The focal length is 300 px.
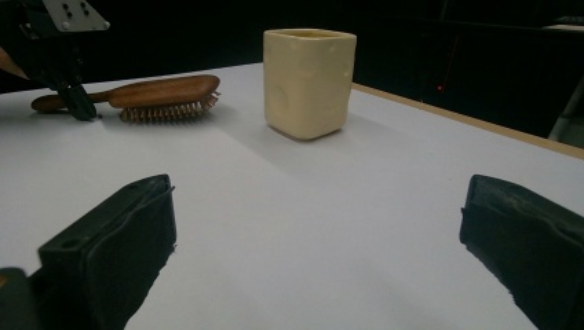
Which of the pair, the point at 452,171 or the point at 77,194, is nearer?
the point at 77,194

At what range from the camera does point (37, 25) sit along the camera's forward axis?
0.978 ft

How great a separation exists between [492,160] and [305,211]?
0.225 metres

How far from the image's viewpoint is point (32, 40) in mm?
310

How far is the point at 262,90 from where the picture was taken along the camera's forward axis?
0.517m

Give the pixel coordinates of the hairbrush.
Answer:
[161,94]

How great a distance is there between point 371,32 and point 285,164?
1438mm

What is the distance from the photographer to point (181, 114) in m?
0.376

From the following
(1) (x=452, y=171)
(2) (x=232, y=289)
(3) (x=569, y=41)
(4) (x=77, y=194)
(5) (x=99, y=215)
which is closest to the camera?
(5) (x=99, y=215)

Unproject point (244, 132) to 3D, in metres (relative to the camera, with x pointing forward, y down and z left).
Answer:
(0.359, -0.038, 0.056)

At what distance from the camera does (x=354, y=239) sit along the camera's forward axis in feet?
0.683

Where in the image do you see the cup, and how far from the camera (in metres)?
(307, 81), 0.300 metres

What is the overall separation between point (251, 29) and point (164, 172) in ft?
2.161

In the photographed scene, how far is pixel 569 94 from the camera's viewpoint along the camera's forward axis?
1232mm

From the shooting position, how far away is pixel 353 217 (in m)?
0.229

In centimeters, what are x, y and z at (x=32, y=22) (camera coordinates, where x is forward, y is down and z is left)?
(29.7, -14.2, 25.8)

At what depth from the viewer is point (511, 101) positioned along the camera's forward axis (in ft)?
4.422

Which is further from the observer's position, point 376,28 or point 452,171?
point 376,28

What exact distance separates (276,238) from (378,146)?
0.185 meters
